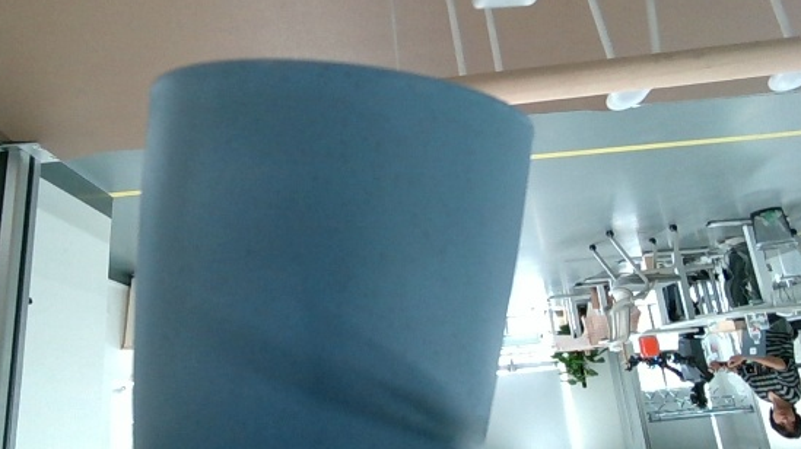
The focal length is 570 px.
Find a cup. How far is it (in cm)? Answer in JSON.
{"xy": [323, 333], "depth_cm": 7.8}
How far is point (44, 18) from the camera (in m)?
0.417
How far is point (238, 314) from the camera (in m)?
0.079
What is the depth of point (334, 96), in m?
0.075
